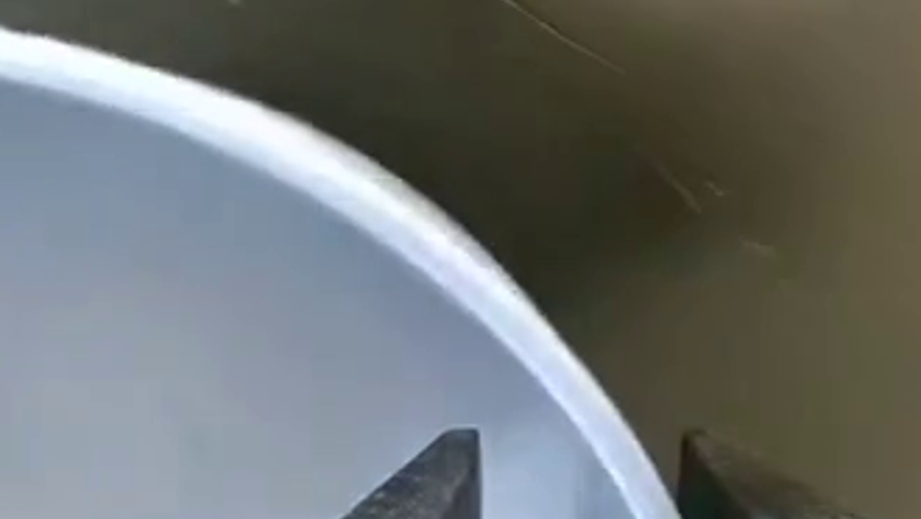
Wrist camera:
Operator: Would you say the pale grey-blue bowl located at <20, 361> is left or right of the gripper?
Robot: Left
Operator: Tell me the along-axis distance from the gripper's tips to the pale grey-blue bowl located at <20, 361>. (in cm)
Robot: 2.2 cm
